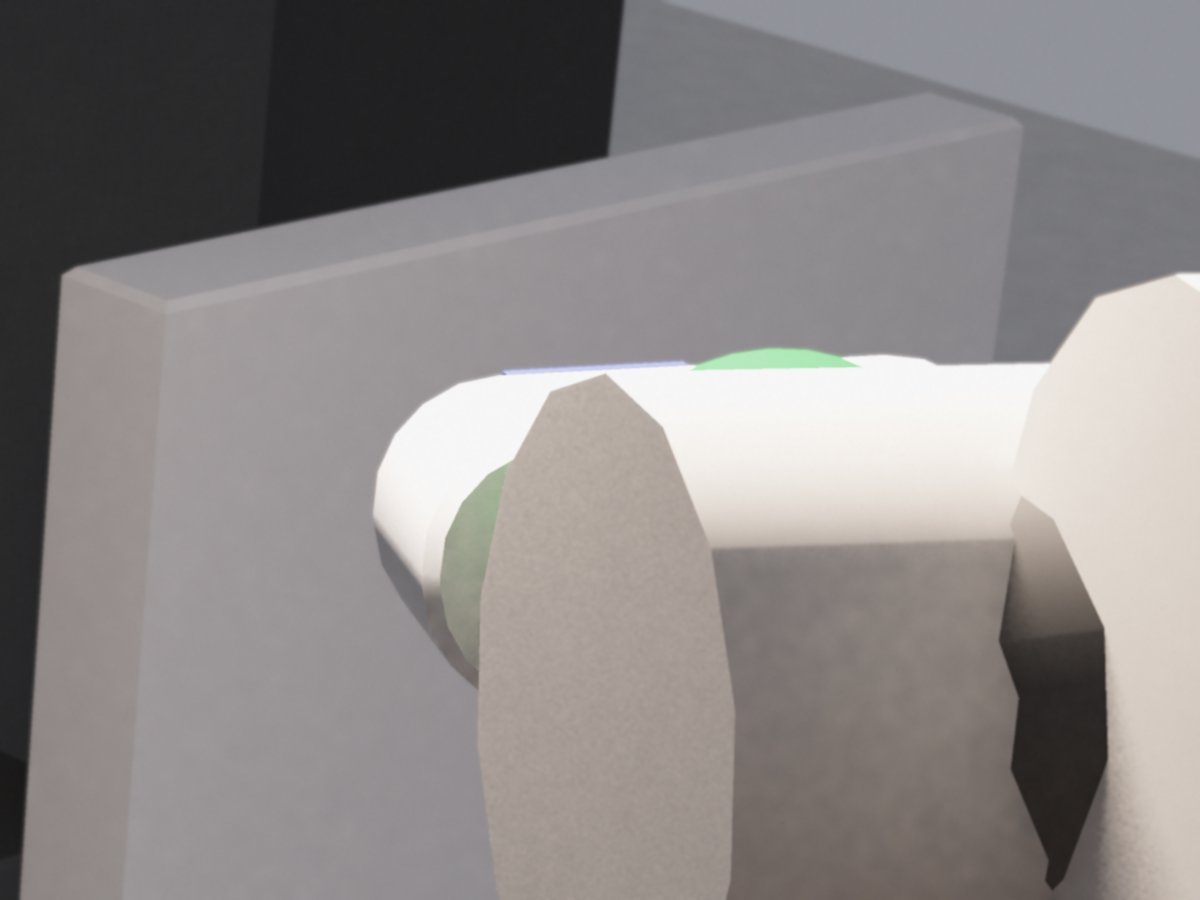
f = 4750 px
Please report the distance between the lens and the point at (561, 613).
0.67 m

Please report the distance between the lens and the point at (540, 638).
0.67 m

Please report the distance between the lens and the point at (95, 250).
2.31 m

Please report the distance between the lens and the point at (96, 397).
1.91 m

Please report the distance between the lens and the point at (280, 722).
2.00 m

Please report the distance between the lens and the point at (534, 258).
2.05 m

